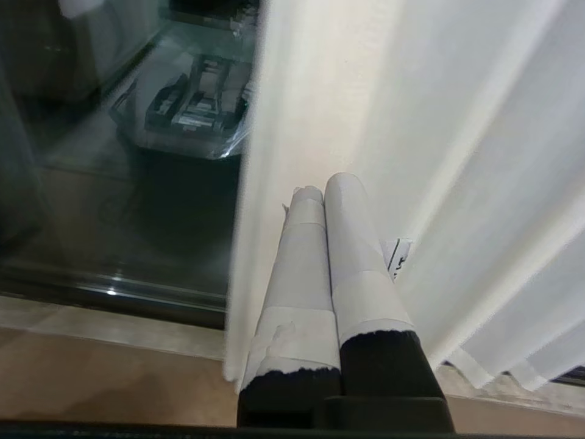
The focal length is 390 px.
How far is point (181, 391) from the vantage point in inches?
36.00

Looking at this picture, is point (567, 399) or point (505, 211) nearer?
point (505, 211)

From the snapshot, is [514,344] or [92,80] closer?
[92,80]

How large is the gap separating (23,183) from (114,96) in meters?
0.321

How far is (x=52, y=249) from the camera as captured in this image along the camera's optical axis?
3.043 feet

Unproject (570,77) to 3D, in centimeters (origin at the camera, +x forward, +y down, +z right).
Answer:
(47.7, -17.3, 33.8)

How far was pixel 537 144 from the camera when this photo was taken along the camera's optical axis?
54.3 centimetres

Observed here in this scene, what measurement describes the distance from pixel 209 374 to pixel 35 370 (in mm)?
397

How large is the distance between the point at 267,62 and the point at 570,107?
0.393 meters

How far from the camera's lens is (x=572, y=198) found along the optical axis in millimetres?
535

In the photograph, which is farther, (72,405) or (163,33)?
(72,405)

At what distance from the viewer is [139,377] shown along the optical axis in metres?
0.922

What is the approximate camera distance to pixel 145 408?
881mm

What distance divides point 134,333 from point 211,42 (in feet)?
2.438

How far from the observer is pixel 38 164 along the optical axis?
75.0 cm

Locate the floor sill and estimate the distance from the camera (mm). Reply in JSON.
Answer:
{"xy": [83, 316], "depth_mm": 998}

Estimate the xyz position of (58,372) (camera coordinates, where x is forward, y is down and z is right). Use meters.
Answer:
(0.903, 0.354, -0.541)

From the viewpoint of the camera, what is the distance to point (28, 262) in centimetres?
96.9
